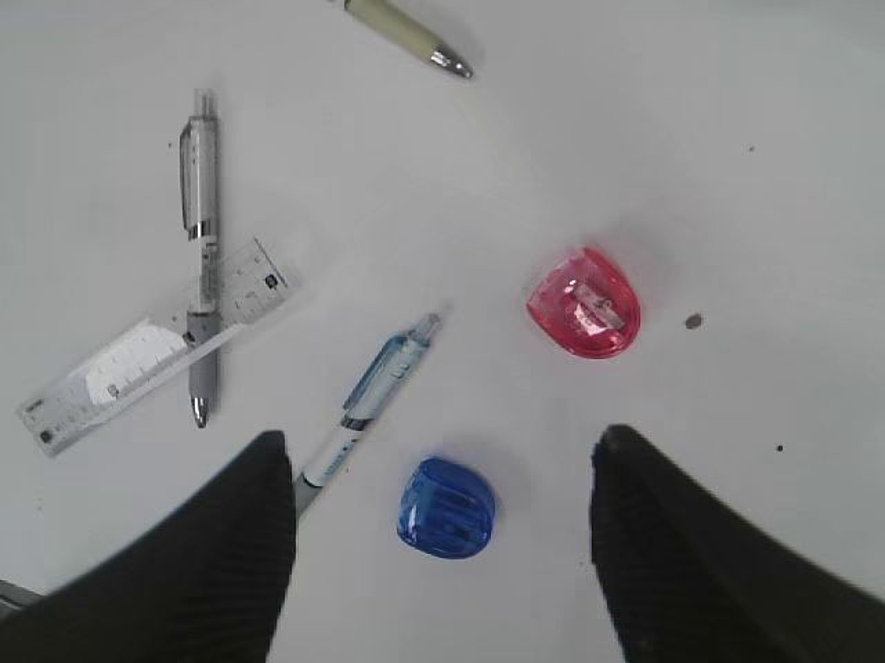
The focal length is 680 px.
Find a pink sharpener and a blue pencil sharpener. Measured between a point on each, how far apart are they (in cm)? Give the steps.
Pink sharpener: pixel (585, 304), depth ≈ 26.5 cm
Blue pencil sharpener: pixel (447, 507), depth ≈ 29.0 cm
Offset across the image ≈ 10.2 cm
Depth offset = 29.0 − 26.5 = 2.5 cm
Total distance = √(offset across the image² + depth offset²) = √(10.2² + 2.5²) = 10.5 cm
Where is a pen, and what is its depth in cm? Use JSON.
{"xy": [404, 351], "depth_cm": 28.7}
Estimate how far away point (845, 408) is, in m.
0.273
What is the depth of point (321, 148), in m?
0.285
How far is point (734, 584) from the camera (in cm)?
7.2
